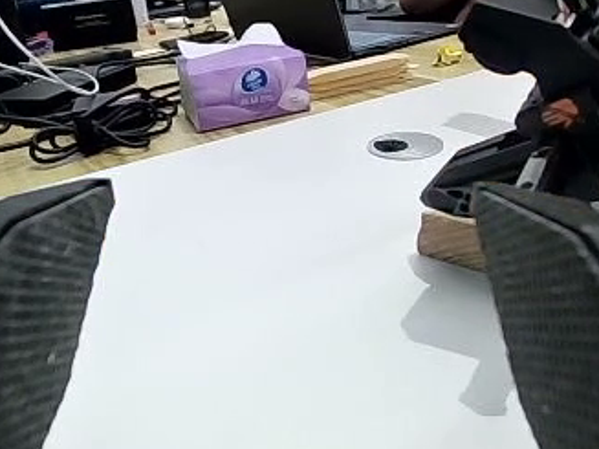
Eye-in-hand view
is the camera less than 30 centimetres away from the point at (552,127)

Yep.

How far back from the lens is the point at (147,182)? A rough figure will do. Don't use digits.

Forty-five centimetres.

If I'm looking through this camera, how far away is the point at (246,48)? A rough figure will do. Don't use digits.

Fifty-eight centimetres.

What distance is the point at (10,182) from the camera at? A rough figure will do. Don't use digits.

Forty-nine centimetres.

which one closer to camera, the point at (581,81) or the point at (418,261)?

The point at (581,81).

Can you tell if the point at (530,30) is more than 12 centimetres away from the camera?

Yep.

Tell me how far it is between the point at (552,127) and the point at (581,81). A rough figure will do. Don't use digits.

Two centimetres.

